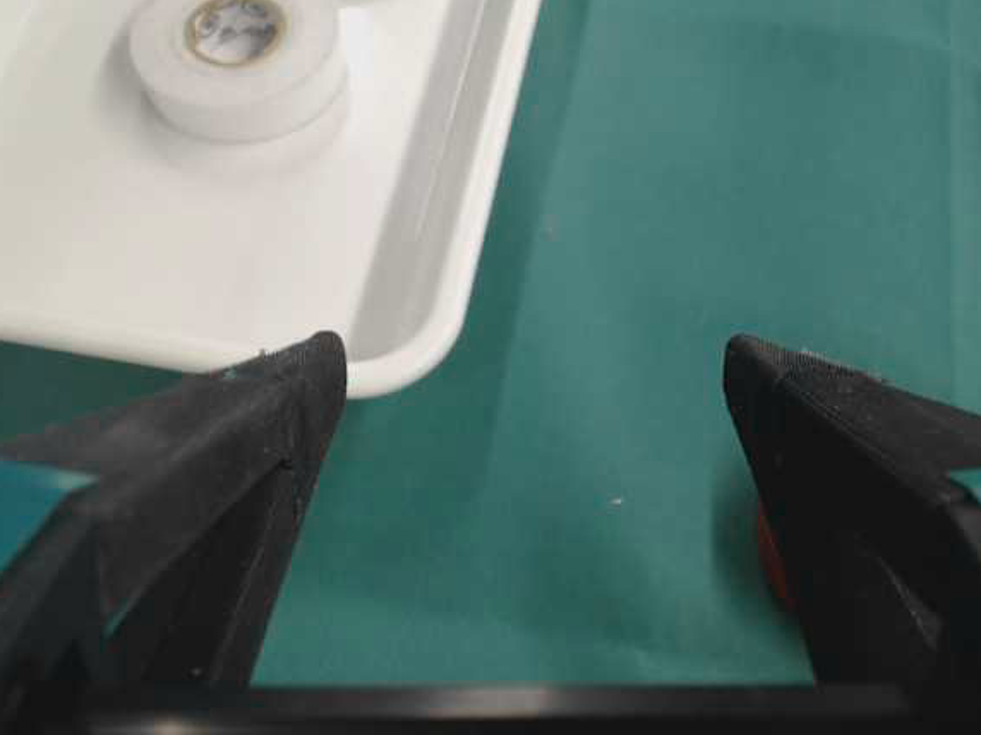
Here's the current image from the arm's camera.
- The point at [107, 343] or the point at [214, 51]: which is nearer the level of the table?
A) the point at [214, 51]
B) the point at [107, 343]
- A
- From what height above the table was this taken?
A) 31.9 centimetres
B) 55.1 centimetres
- A
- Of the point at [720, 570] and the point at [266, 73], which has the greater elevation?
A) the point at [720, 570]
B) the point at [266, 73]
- B
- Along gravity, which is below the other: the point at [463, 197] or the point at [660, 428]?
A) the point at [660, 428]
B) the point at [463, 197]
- A
